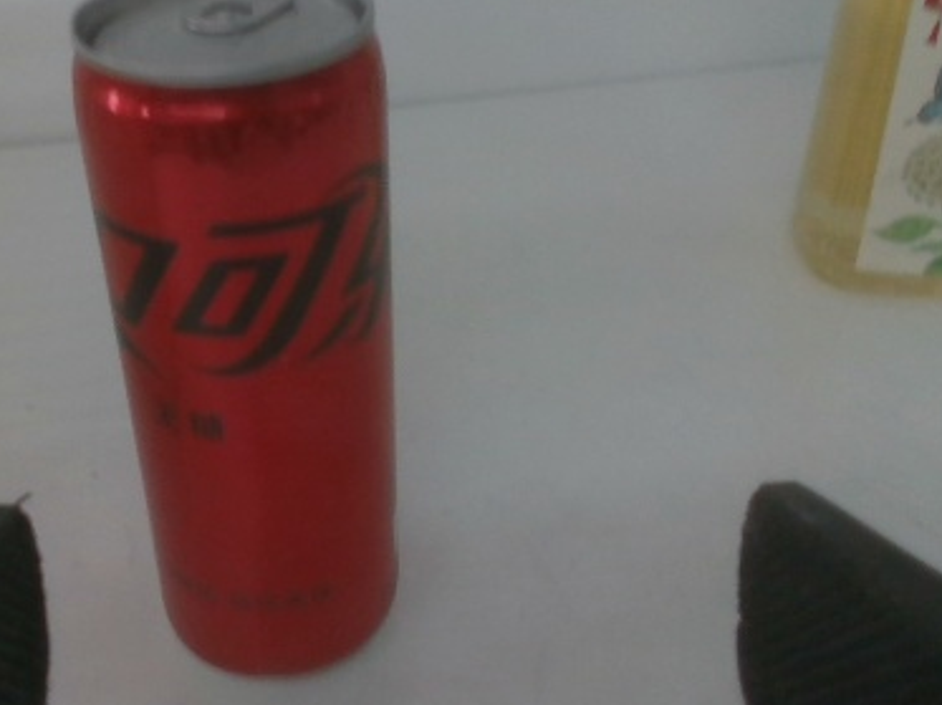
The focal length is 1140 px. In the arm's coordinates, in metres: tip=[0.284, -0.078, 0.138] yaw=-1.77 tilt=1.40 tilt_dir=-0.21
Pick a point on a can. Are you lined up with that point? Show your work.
Can: pixel (241, 314)
Where the gripper would land, going straight down: below the picture
Offset right in the picture ≈ -0.021 m
Offset up in the picture ≈ 0.075 m
Picture right, in the arm's axes = (cos(yaw), sin(yaw)) = (cos(-1.77), sin(-1.77)) = (-0.198, -0.980)
Picture up, in the arm's axes = (-sin(yaw), cos(yaw)) = (0.980, -0.198)
Move = offset right × picture right + offset up × picture up = -0.021 × (-0.198, -0.980) + 0.075 × (0.980, -0.198) = (0.078, 0.006) m
New position = tip + move = (0.284, -0.078) + (0.078, 0.006) = (0.362, -0.072) m
Distance to move = √(0.078² + 0.006²) = 0.078 m
Lined up (within 0.02 m)? 0.078 ≥ 0.02, so no
